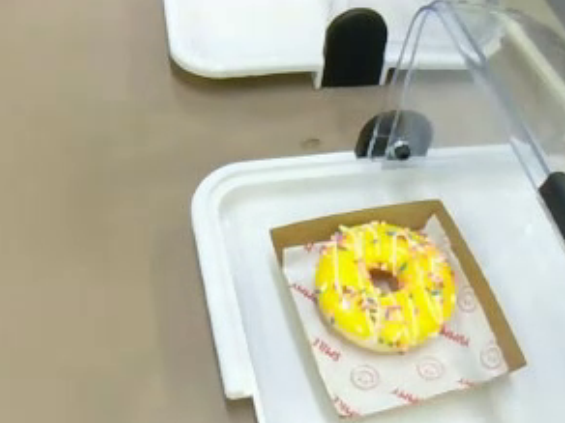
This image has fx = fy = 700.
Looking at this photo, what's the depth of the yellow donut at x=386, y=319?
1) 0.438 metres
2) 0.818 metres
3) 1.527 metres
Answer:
1
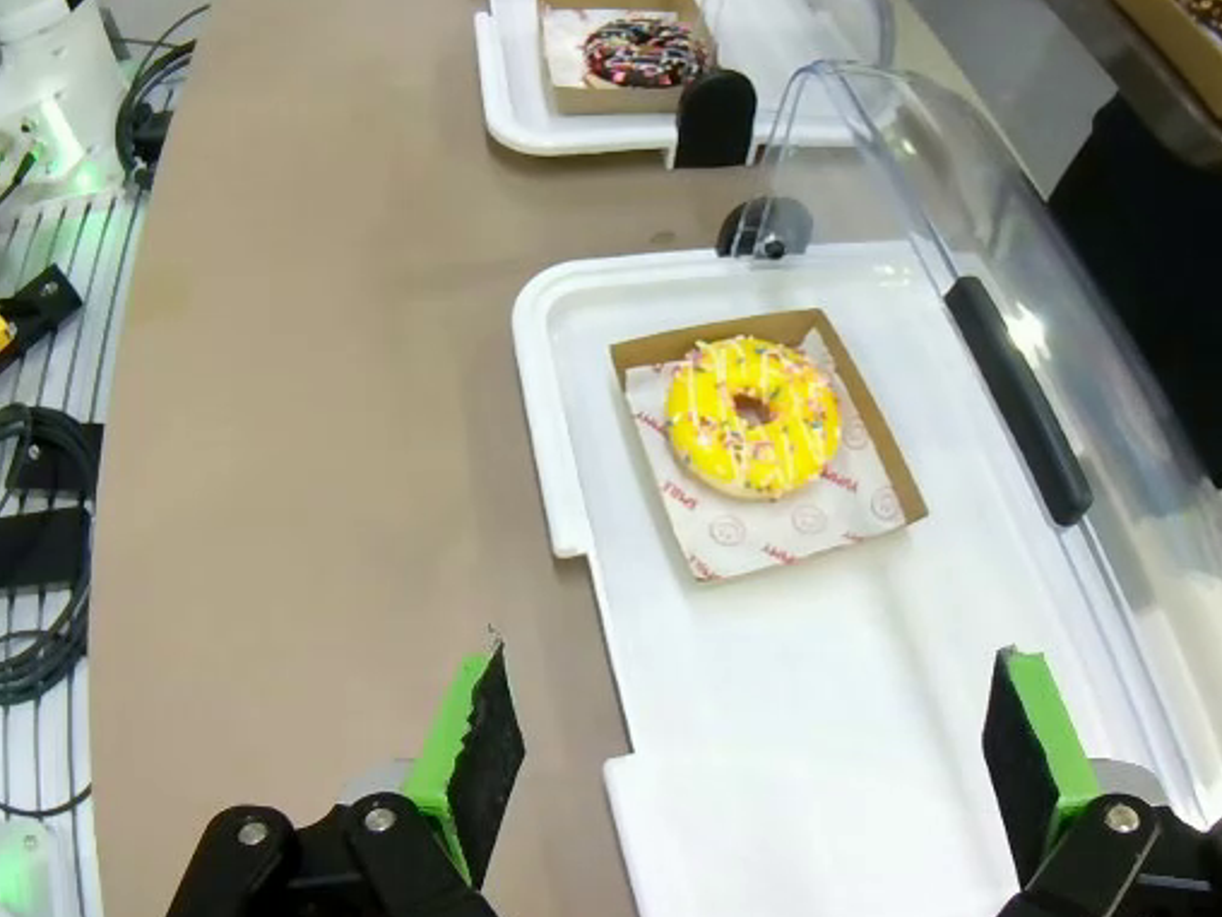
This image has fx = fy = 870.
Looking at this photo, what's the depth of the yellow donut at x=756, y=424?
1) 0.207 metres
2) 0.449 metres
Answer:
2
